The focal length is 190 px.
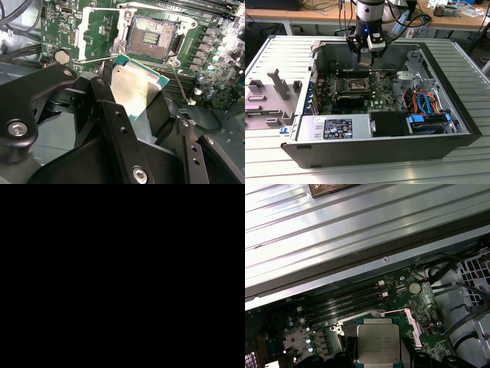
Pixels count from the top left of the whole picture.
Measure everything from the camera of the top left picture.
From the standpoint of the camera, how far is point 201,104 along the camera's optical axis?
30.6cm

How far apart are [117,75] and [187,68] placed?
0.160 meters

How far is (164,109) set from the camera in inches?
5.26

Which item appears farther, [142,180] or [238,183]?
[238,183]

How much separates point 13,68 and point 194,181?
291 millimetres

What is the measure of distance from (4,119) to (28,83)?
0.026 m

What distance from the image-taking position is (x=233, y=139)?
0.247 m

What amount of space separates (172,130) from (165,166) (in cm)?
3.9

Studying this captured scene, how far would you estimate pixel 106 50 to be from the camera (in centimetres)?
25.5

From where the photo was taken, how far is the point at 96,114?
94 millimetres

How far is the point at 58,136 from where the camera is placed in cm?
20.2

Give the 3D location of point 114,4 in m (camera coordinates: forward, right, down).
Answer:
(0.223, -0.010, -0.105)

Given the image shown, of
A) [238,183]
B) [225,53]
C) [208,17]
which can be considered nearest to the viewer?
[238,183]

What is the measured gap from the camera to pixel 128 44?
0.246 meters

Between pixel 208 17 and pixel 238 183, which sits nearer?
pixel 238 183

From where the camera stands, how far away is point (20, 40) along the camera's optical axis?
0.266 metres

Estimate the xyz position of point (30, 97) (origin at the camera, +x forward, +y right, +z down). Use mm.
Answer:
(79, -40, 3)
